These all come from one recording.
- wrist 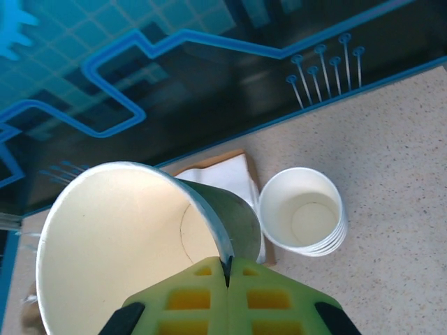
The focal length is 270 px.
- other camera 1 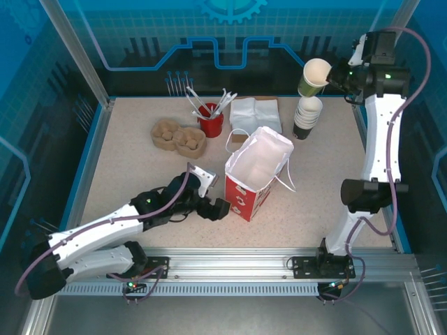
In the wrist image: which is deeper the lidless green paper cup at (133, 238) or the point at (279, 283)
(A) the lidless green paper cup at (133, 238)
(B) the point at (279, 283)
A
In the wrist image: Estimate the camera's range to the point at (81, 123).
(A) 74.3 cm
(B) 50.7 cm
B
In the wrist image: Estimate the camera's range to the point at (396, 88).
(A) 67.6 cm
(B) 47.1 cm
B
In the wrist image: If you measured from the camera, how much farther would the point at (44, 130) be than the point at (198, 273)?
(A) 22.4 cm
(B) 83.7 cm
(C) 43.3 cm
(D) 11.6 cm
C
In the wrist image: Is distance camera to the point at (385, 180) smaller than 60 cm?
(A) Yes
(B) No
A
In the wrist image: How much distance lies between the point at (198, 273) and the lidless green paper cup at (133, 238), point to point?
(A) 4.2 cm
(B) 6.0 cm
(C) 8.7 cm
C
